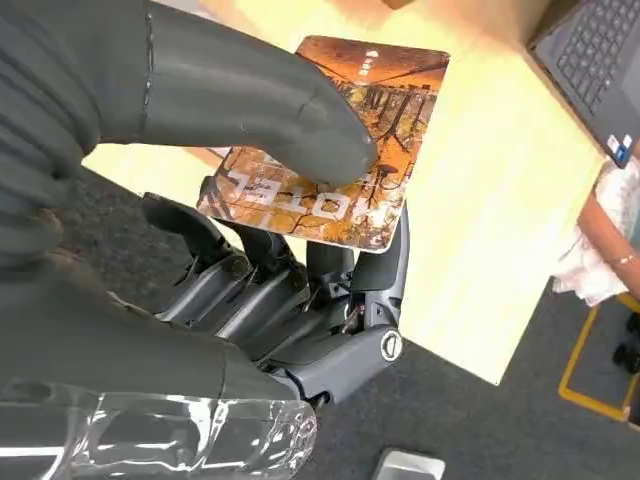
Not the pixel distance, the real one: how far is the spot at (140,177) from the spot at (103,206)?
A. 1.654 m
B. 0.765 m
B
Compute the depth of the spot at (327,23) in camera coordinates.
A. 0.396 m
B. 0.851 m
A
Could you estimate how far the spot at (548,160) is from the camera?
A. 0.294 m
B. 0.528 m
B
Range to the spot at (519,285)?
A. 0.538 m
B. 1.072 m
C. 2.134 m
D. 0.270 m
A
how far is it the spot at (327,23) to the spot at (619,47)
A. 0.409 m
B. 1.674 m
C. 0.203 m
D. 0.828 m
A
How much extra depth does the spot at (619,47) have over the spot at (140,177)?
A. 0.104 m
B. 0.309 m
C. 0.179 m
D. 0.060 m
C
